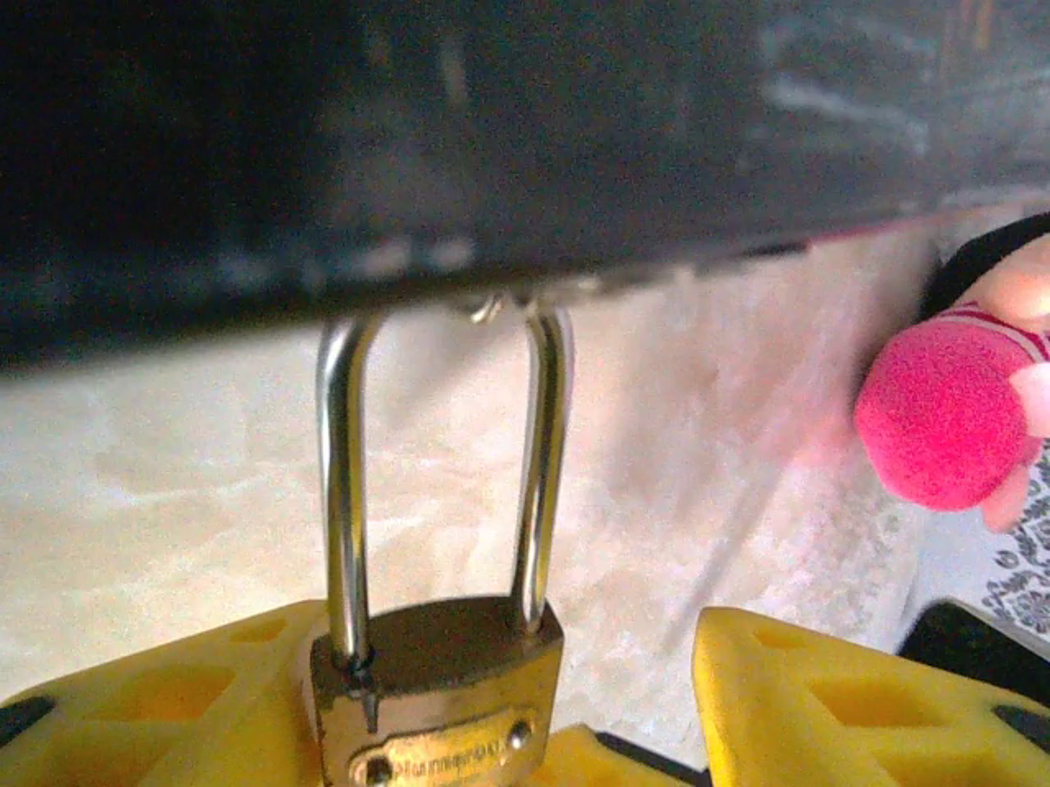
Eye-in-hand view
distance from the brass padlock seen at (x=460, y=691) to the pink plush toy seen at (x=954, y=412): 264 mm
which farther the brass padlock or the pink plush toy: the pink plush toy
